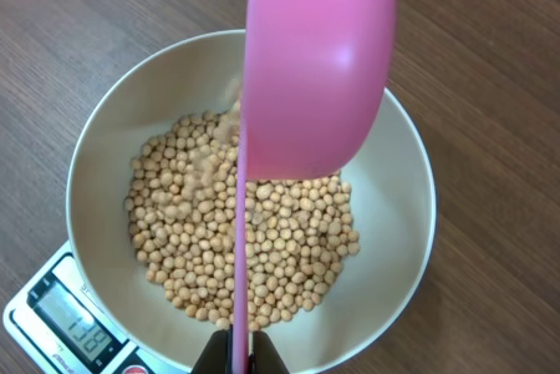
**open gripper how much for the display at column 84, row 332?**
0.019 m.

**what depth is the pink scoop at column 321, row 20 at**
0.094 m.

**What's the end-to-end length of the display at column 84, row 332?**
0.052 m.

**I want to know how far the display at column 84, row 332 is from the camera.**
0.244 m.

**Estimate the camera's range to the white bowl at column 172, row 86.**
0.223 m.

